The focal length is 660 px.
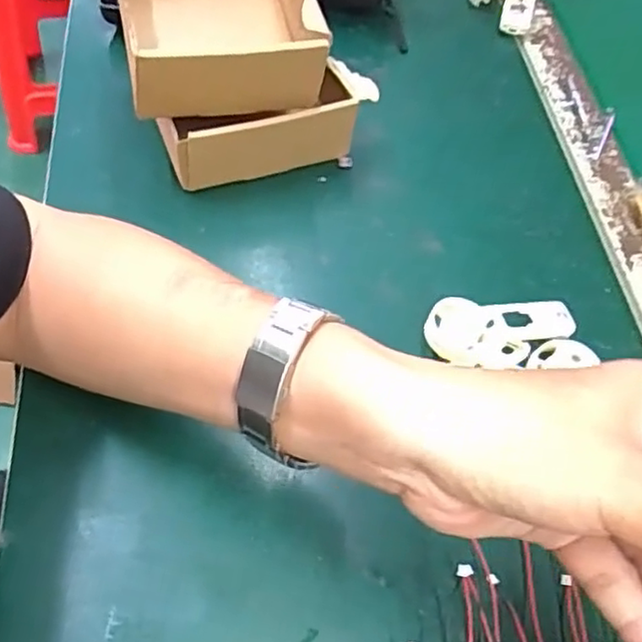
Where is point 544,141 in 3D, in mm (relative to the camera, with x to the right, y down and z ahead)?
(169, -140, 569)

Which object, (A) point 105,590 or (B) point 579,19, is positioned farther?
(B) point 579,19

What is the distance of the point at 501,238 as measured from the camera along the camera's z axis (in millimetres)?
503

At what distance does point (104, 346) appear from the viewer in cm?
30.3

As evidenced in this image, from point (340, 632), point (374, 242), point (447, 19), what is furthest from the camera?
point (447, 19)

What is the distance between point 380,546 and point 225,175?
0.284m

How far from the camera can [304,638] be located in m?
0.335

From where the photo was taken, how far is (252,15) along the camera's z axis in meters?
0.559

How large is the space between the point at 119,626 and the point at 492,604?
19.1 centimetres

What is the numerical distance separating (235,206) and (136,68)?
11.8cm

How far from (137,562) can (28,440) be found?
0.098m

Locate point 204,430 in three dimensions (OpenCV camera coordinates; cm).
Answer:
(-7.4, 6.8, 40.2)

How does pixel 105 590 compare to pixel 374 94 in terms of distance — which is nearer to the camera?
pixel 105 590

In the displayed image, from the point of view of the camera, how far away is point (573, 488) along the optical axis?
21.9cm

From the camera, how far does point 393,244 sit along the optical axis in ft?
1.608

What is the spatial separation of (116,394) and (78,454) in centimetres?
6.3

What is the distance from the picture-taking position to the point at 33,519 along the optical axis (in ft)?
1.130

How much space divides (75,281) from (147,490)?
5.17 inches

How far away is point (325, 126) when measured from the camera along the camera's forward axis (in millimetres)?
492

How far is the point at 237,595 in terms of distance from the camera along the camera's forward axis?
0.342 meters

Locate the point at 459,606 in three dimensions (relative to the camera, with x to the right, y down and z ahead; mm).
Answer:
(68, 148, 350)

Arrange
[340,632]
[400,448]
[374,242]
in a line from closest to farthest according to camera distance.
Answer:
[400,448], [340,632], [374,242]

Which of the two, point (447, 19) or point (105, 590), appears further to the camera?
point (447, 19)
